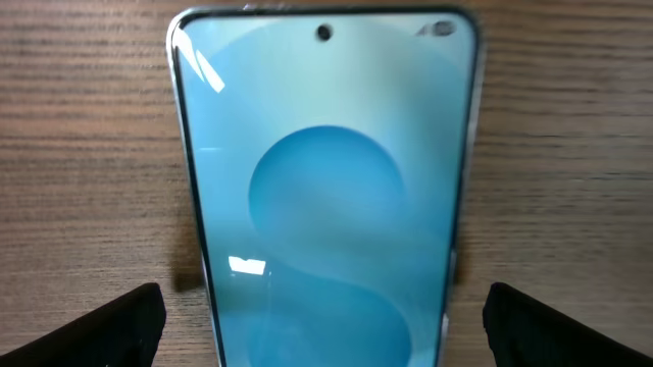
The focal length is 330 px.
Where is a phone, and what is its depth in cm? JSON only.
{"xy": [328, 93], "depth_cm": 8.1}
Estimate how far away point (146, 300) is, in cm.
8.6
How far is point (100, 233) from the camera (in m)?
0.098
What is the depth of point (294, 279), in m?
0.099
